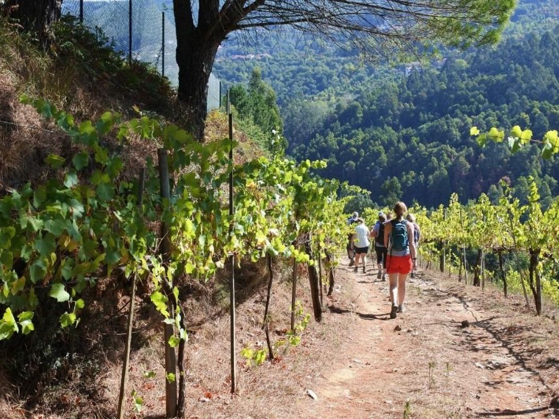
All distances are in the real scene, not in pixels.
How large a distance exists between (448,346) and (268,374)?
101 inches

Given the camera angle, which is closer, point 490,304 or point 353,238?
point 490,304

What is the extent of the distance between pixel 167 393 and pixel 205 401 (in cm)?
60

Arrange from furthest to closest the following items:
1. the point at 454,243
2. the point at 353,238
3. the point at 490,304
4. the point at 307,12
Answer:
the point at 454,243 → the point at 353,238 → the point at 490,304 → the point at 307,12

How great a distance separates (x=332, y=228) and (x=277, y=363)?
3514mm

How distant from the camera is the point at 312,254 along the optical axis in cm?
757

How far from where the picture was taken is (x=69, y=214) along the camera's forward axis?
2.75 m

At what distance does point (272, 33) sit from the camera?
828 cm

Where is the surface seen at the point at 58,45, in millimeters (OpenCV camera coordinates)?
(-2740, -2037, 6948)

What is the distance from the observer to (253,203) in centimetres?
506

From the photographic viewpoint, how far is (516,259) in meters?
40.8

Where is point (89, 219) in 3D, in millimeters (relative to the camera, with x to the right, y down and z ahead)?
(-997, 52, 2947)

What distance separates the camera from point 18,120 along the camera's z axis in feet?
16.0

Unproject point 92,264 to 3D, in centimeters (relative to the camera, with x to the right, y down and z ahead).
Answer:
(-102, 30, 305)

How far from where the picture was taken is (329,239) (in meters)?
10.2

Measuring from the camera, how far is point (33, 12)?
21.7 ft

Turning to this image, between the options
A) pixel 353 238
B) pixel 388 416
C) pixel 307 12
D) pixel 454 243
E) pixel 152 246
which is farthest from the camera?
pixel 454 243

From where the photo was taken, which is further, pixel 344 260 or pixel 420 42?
pixel 344 260

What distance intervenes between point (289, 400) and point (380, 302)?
5666 millimetres

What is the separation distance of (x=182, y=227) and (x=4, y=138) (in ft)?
6.76

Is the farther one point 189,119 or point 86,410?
point 189,119

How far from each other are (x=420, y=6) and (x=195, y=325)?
210 inches

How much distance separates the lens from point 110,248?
3024 millimetres
